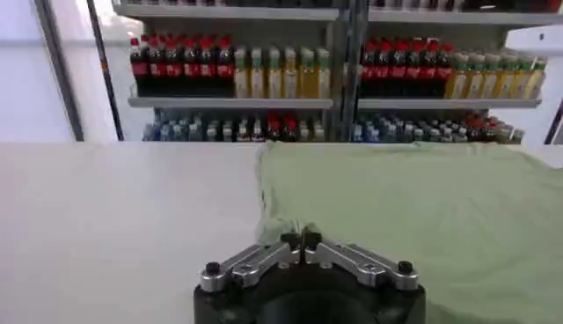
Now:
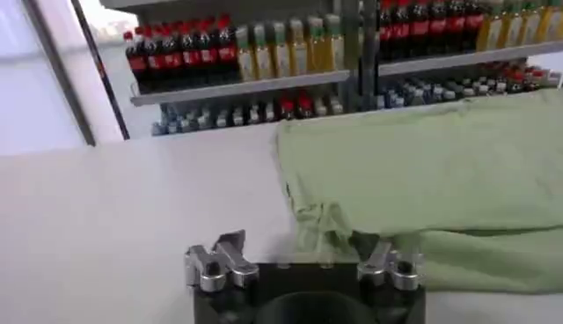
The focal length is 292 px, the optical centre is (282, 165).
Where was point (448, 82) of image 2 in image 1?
[419, 121]
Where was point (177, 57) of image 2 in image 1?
[177, 68]
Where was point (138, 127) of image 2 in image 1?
[132, 126]
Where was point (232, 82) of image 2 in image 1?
[226, 97]
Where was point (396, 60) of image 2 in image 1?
[375, 96]
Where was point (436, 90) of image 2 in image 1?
[407, 127]
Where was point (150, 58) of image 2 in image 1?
[153, 65]
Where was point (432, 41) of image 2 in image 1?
[407, 85]
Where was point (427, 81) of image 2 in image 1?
[401, 117]
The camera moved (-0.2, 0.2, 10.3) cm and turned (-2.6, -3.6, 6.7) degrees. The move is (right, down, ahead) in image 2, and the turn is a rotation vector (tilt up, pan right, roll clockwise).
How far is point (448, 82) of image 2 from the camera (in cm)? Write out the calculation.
In image 1: (419, 121)
Lens distortion: small
Corrected for the turn = (419, 121) rotated by (2.6, 3.6, -6.7) degrees = (436, 88)
Parallax in x = 436 - 448 = -12 px
Pixels from centre = 436 - 282 = 154 px
Depth = (focal length * move right - pixels from centre * move ahead) / parallax = (292 * (-0.2) - 154 * 10.3) / (-12) = (-58.4 - 1586.2) / (-12) = -1644.6 / (-12) = 137.0 cm
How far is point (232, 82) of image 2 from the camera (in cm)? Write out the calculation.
In image 1: (226, 97)
Lens distortion: small
Corrected for the turn = (226, 97) rotated by (2.6, 3.6, -6.7) degrees = (236, 90)
Parallax in y = 90 - 82 = 8 px, too small to triangulate
Depth by eye ≈ 115.2 cm
